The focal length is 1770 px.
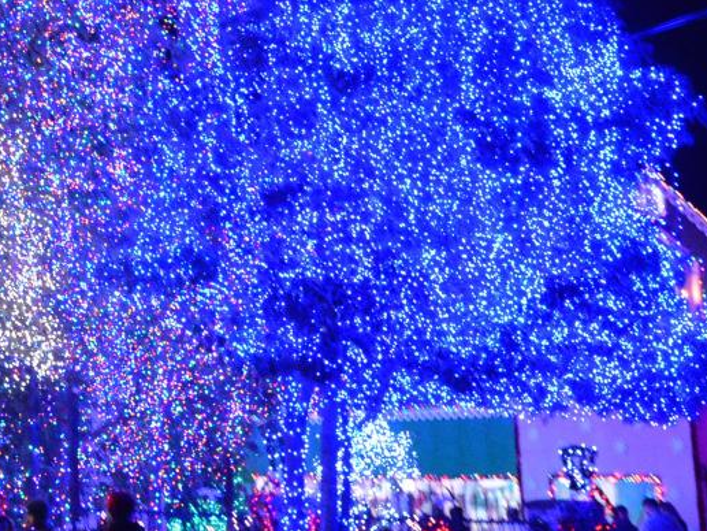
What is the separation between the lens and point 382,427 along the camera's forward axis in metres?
22.8

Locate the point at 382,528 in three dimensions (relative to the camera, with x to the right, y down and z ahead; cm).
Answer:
(32, 301, 2033)

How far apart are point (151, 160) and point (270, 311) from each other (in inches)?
83.9

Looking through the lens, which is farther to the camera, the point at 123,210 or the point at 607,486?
the point at 607,486

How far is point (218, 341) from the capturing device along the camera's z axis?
19.0 metres

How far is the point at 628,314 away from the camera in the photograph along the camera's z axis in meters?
20.7

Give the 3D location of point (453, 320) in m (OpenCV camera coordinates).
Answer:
(1.06, 0.59, 19.07)

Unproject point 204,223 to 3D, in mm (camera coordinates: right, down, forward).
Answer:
(-1535, -431, 18190)

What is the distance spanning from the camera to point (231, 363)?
18.6 meters

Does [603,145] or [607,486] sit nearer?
[603,145]

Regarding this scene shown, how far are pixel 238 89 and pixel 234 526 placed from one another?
5032mm

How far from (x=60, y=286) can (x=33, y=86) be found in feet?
7.28

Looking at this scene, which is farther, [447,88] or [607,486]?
[607,486]

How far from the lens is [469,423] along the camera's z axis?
24491 mm

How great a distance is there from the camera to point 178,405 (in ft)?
65.3

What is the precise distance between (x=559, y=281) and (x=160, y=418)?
4.72m

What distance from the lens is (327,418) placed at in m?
19.2

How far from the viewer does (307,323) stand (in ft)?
58.8

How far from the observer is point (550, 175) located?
19622 mm

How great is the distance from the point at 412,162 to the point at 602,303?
3.27 m

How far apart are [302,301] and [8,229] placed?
3178 millimetres
